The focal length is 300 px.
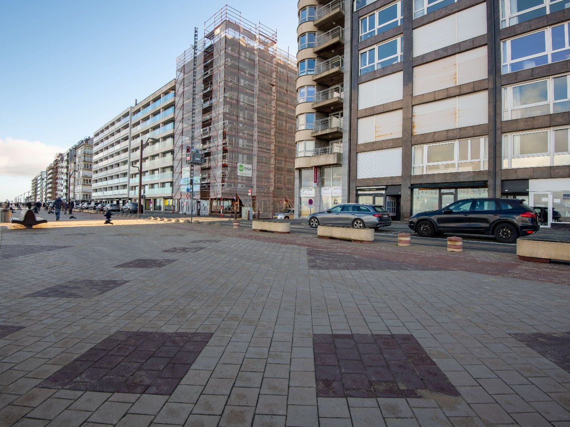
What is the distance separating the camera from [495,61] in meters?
19.2

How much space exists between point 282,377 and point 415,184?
22442mm

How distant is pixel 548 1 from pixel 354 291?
2378cm

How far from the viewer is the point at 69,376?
263cm

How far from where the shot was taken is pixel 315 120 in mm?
30243

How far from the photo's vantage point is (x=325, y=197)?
2967cm

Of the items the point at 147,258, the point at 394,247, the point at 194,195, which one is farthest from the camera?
the point at 194,195

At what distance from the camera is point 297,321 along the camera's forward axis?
3.90m

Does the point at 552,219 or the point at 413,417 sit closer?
the point at 413,417

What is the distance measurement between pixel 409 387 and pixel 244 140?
41.6 meters

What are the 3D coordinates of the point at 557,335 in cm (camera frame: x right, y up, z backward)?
(318, -143, -345)

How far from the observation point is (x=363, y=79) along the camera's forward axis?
2613 centimetres

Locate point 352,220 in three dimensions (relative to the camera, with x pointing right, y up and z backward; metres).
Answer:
(3.63, -0.37, -15.99)

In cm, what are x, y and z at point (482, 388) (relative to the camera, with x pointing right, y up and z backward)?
(163, -144, -244)

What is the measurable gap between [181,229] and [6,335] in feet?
51.1

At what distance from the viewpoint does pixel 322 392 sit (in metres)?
2.39

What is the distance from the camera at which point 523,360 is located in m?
2.89

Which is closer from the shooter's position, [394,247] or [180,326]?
[180,326]

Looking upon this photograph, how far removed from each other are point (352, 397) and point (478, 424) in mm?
850

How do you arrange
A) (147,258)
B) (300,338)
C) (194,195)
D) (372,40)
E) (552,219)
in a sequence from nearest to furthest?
(300,338) → (147,258) → (552,219) → (372,40) → (194,195)

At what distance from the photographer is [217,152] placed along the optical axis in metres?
40.1

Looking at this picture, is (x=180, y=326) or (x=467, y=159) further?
(x=467, y=159)

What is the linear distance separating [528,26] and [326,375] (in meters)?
24.7
